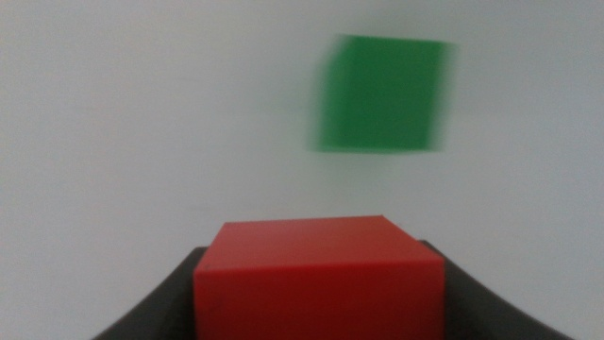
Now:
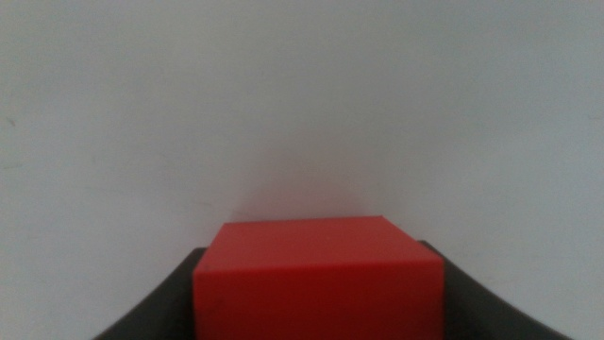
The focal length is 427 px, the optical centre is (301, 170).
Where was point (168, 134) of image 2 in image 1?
[601, 249]
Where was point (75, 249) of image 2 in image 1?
[553, 304]
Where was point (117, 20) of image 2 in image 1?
[583, 190]
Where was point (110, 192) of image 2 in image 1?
[573, 276]
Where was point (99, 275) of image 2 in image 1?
[563, 319]
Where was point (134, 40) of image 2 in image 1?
[589, 200]
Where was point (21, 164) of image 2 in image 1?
[535, 258]
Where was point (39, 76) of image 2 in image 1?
[546, 214]
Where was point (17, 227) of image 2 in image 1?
[529, 289]
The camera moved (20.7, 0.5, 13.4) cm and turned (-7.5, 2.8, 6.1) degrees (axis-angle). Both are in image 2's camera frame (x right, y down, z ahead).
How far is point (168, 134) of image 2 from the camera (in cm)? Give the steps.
Same point in image 1: (601, 249)
Lens distortion: small
With the camera's turn undone = (601, 249) rotated by (7.5, -2.8, -6.1) degrees = (571, 161)
Parallax in x = 571 - 168 = 403 px
Pixels from centre = 571 - 301 = 270 px
Depth = (focal length * move right - pixels from centre * move ahead) / parallax = (427 * 20.7 - 270 * 13.4) / 403 = (8838.9 - 3618) / 403 = 5220.9 / 403 = 13.0 cm
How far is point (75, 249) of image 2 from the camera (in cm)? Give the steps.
Same point in image 1: (553, 304)
Lens distortion: small
With the camera's turn undone = (553, 304) rotated by (7.5, -2.8, -6.1) degrees = (528, 217)
Parallax in x = 528 - 75 = 453 px
Pixels from centre = 528 - 301 = 227 px
Depth = (focal length * move right - pixels from centre * move ahead) / parallax = (427 * 20.7 - 227 * 13.4) / 453 = (8838.9 - 3041.8) / 453 = 5797.1 / 453 = 12.8 cm
